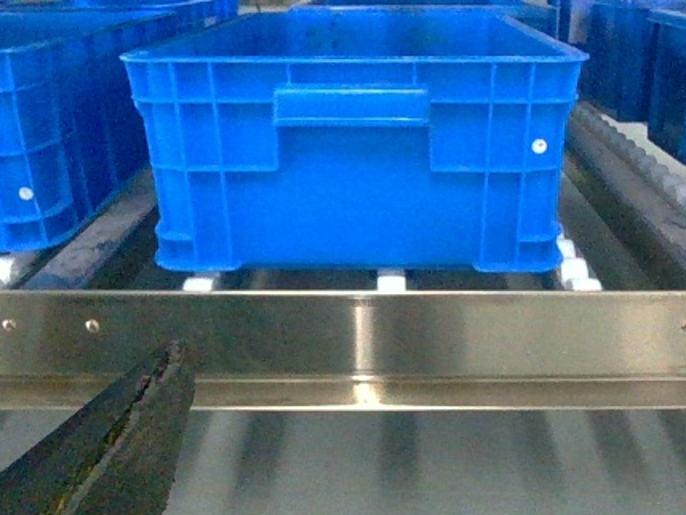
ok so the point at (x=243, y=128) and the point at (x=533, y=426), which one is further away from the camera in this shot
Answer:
the point at (x=533, y=426)
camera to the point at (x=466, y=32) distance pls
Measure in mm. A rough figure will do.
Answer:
820mm
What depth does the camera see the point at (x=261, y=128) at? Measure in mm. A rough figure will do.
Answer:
449mm
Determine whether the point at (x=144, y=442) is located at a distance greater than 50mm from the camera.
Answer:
yes
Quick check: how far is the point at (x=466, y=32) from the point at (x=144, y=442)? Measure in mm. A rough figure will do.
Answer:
822mm
